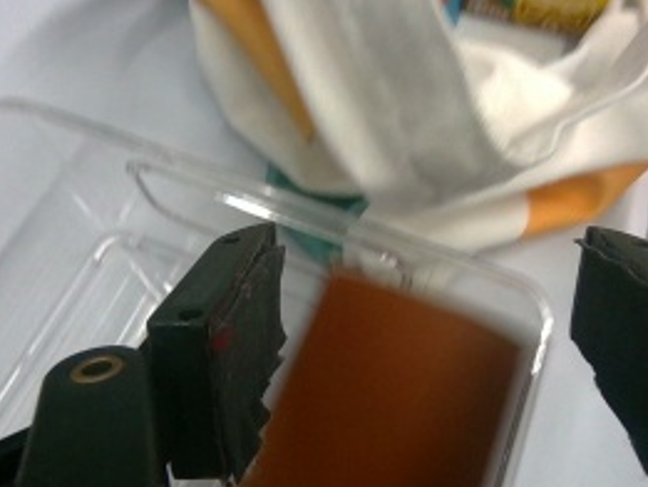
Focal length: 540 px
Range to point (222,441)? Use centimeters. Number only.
7.6
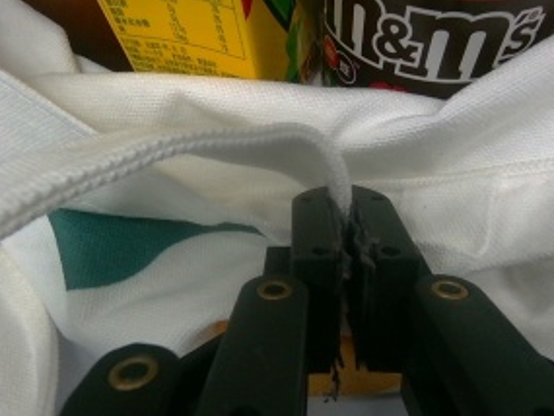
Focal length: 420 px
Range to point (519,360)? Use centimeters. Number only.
5.2
